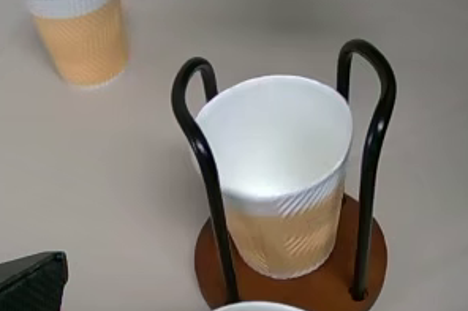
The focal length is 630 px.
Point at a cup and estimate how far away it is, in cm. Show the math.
Location: (78, 3)
Opposite edges: (34, 19), (120, 8)
Apparent size = sqrt((120 - 34)**2 + (19 - 8)**2) = 87 px
Real size ~ 5.9 cm
Distance = focal length * real size / apparent size = 630 * 5.9 / 87 = 42.7 cm
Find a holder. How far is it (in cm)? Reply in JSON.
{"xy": [342, 288], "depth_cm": 32.7}
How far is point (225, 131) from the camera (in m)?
0.285
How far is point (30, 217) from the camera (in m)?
0.399
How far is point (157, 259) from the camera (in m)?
0.364
